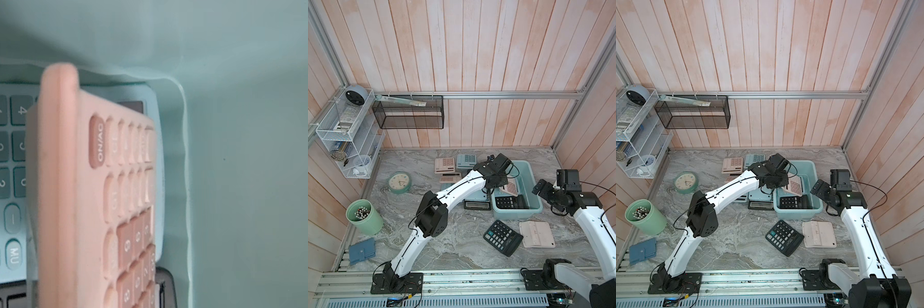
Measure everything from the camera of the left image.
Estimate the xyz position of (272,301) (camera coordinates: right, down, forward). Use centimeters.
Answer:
(6.3, 7.9, 20.1)

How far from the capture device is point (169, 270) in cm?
23.5

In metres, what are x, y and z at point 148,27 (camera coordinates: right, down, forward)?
(-0.003, -0.051, 0.137)

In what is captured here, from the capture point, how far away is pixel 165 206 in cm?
23.2

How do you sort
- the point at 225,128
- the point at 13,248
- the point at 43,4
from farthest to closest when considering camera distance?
the point at 225,128, the point at 13,248, the point at 43,4

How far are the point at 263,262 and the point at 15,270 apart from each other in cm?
14.7

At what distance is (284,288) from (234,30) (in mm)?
132

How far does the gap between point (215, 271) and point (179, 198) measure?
0.162ft

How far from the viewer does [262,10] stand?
0.143 metres

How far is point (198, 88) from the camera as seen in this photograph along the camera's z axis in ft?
0.708

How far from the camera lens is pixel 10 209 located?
0.553ft

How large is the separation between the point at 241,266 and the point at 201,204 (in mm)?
42

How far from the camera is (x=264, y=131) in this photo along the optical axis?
19.7 cm

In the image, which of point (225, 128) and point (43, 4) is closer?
point (43, 4)

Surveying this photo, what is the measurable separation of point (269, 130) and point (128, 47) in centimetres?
9.2

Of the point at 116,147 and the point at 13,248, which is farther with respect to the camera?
the point at 13,248

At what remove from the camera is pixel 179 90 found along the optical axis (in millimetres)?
222

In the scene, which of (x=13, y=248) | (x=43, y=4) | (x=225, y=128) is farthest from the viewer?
(x=225, y=128)

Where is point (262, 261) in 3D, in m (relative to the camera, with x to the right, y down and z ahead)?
(0.058, 0.058, 0.203)

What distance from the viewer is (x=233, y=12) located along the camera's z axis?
139mm

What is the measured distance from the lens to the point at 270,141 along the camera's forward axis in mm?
196

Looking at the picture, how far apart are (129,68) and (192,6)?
0.197 ft

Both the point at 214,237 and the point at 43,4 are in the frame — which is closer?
the point at 43,4
